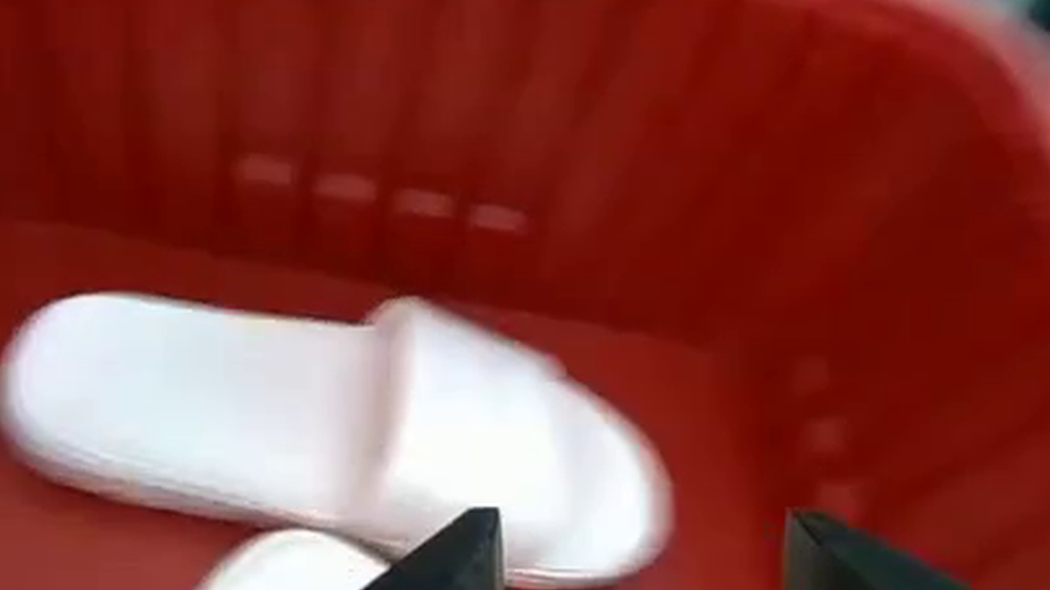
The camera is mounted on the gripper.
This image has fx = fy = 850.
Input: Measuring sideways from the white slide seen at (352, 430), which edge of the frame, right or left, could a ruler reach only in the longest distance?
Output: Right.
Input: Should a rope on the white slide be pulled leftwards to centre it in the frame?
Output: No.
